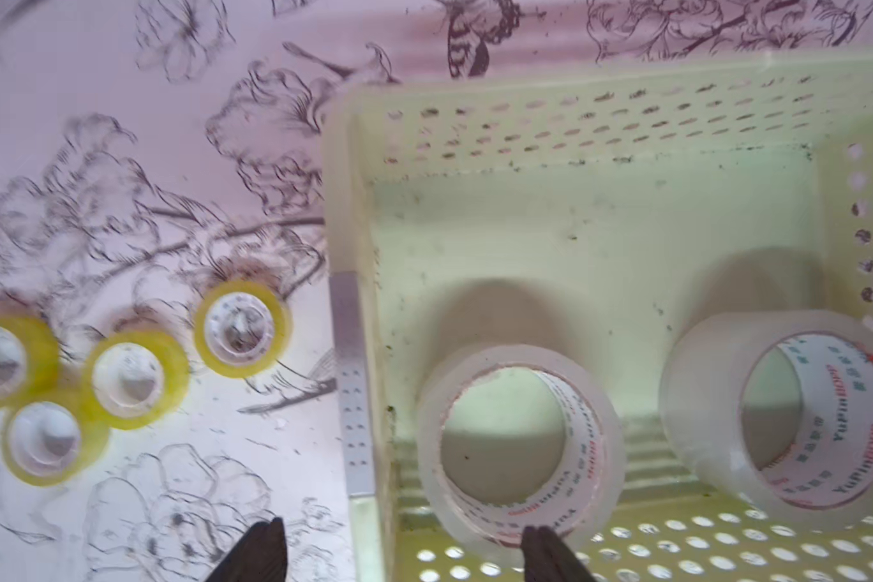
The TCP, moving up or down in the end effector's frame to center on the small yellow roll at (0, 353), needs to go 0.040 metres down.
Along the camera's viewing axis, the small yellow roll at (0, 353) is 0.234 metres out.
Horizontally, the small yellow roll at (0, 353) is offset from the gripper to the left.
